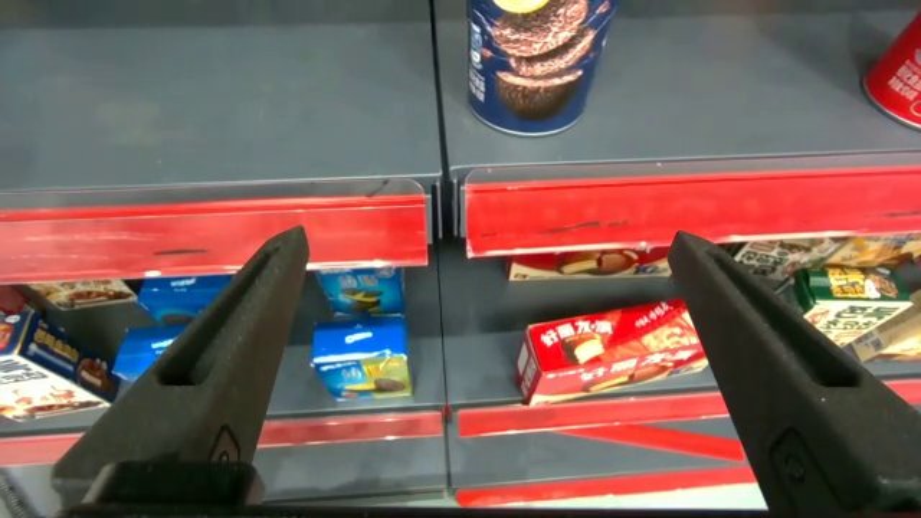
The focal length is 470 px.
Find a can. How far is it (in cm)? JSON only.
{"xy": [538, 38], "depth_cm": 20.2}
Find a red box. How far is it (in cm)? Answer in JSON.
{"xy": [596, 353], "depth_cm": 47.5}
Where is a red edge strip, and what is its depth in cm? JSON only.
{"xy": [413, 425], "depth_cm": 53.7}
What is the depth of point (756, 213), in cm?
24.2
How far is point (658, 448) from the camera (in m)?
0.82
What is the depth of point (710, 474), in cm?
82.0
